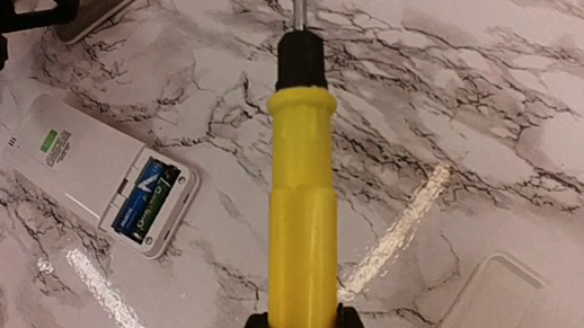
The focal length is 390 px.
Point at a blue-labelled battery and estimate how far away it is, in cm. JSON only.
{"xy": [139, 196], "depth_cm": 19.5}
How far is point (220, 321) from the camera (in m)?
0.173
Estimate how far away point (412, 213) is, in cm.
18.8
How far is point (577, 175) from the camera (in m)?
0.182
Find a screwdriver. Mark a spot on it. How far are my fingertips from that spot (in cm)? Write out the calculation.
Where the fingertips would meet: at (298, 325), depth ≈ 9.4 cm
Screwdriver: at (302, 106), depth ≈ 9.6 cm
Ahead = object depth - fingertip depth = 9.6 - 9.4 = 0.2 cm
Right of the fingertips ≈ 0.1 cm
Down from the fingertips ≈ -5.7 cm
Straight-line distance = sqrt(ahead^2 + right^2 + down^2) = sqrt(0.2^2 + 0.1^2 + (-5.7)^2) = 5.7 cm
